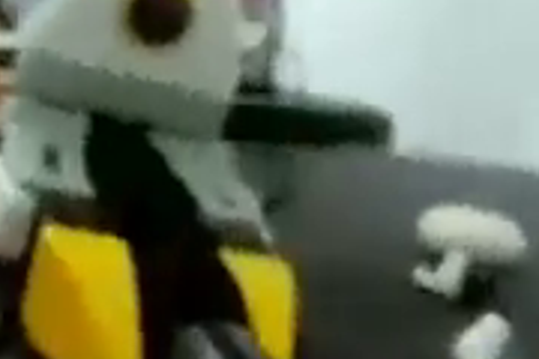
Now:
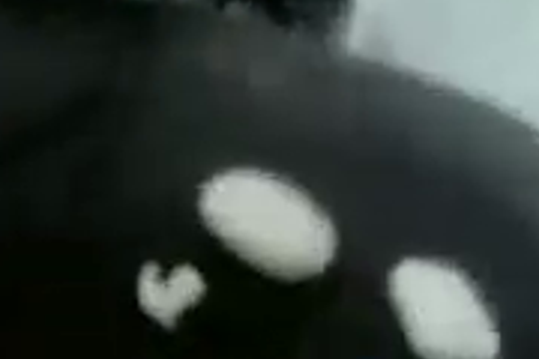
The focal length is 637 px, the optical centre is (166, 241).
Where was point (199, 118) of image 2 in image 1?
[367, 197]
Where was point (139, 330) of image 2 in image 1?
[439, 293]
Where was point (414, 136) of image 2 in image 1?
[517, 190]
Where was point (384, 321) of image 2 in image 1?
out of view
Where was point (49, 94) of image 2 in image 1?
hidden
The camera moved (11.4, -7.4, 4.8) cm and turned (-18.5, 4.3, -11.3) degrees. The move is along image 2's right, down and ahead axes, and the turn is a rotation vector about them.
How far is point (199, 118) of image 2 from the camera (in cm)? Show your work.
Same point in image 1: (367, 197)
Lens distortion: too large to triangulate
Depth ≈ 39.0 cm
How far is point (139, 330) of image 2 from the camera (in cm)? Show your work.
Same point in image 1: (439, 293)
Lens distortion: too large to triangulate
Depth ≈ 22.4 cm
